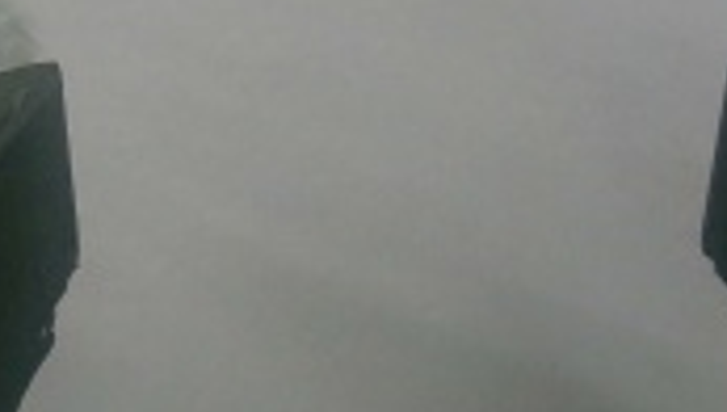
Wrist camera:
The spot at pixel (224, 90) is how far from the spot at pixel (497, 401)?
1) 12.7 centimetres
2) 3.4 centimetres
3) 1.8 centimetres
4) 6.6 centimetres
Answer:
4)
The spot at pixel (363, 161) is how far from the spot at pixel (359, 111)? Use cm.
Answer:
0.9 centimetres.
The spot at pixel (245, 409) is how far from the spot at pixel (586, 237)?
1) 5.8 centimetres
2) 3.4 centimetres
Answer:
1)
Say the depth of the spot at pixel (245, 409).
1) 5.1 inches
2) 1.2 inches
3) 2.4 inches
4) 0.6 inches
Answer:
1)
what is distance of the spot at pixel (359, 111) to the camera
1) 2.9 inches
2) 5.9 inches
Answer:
2)
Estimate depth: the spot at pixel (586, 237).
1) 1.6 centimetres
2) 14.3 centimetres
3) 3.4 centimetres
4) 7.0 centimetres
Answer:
2)
